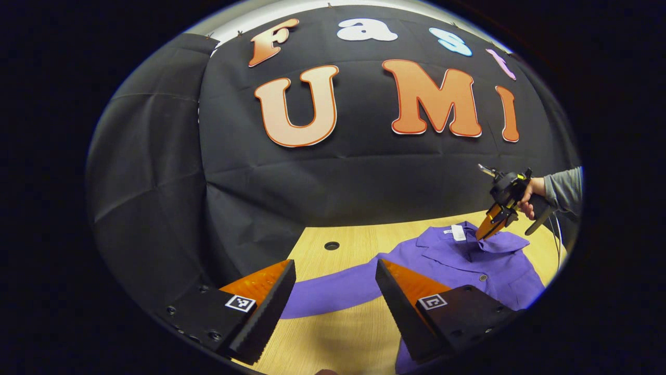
What is the distance between the camera and the surface at (464, 163) in centimeters?
50.2
Depth check: is the surface at (450, 202) in front of the surface at (251, 219) from the camera's point of view?
yes
Looking at this photo, is the surface at (315, 269) farther from the camera than the surface at (260, 153)?
no
